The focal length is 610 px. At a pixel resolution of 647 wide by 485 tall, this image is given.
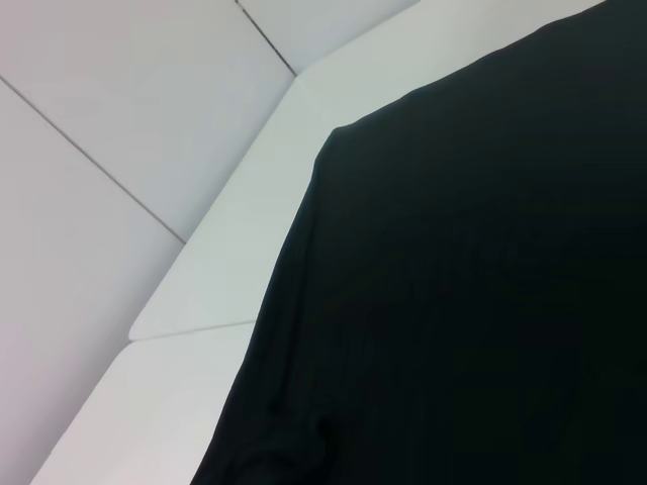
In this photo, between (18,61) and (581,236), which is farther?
(18,61)

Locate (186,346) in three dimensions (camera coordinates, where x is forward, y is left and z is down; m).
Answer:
(0.656, 0.153, 0.109)

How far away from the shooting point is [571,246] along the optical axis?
382 mm

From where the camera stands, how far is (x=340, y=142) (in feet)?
2.421

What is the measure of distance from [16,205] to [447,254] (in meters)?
0.554

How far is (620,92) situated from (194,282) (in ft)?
1.688

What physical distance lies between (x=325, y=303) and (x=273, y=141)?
46.8cm

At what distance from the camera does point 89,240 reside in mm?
808

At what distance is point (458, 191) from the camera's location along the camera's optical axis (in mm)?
502

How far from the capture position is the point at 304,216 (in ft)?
2.146

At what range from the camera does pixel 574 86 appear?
0.495 metres

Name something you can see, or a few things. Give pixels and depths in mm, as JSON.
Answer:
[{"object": "wall panel", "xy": [102, 101], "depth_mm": 834}]

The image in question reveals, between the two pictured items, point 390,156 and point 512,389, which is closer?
point 512,389

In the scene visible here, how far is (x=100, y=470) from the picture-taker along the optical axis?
1.947ft

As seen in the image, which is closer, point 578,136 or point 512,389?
point 512,389

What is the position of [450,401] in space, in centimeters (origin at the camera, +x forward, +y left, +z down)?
(36.1, -7.1, 9.2)

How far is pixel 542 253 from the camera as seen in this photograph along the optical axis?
394mm

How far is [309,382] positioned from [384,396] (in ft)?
0.259
